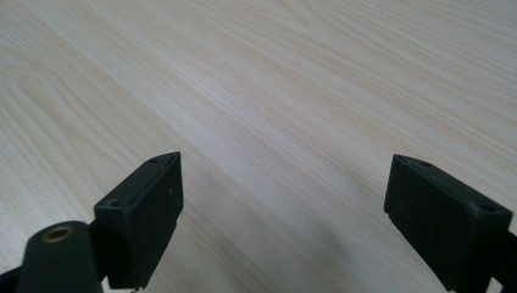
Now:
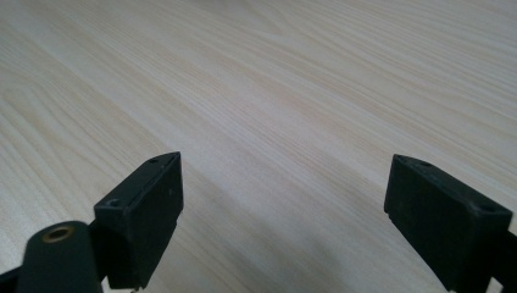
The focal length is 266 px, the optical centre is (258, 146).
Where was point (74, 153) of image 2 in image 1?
[93, 147]
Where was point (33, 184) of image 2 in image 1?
[50, 179]
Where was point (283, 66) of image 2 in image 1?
[311, 60]
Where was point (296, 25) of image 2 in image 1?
[324, 15]
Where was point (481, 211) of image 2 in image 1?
on the gripper
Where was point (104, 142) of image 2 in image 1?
[123, 136]
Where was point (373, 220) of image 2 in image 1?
hidden
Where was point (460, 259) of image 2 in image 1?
on the gripper
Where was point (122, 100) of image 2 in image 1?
[142, 92]
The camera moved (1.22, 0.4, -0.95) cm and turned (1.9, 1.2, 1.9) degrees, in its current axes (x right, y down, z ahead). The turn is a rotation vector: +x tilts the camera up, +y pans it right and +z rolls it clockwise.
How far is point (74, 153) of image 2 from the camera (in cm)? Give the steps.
Same point in image 1: (93, 147)
Lens distortion: small
With the camera's turn undone = (93, 147) rotated by (-1.9, -1.2, -1.9) degrees = (85, 162)
Shift in x = 85 − 74 = 11 px
Pixels from centre = 85 − 258 = -173 px
Depth = (focal length × move right − pixels from centre × move ahead) ÷ shift = (266 × 1.22 − (-173) × (-0.95)) ÷ 11 = (324.52 − 164.35) ÷ 11 = 160.17 ÷ 11 = 14.6 cm
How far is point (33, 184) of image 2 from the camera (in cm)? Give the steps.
Same point in image 1: (50, 179)
Lens distortion: small
With the camera's turn undone = (50, 179) rotated by (-1.9, -1.2, -1.9) degrees = (41, 196)
Shift in y = 196 − 184 = 12 px
Pixels from centre = 196 − 146 = 50 px
Depth = (focal length × move down − pixels from centre × move ahead) ÷ shift = (266 × 0.4 − 50 × (-0.95)) ÷ 12 = (106.4 − (-47.5)) ÷ 12 = 153.9 ÷ 12 = 12.8 cm
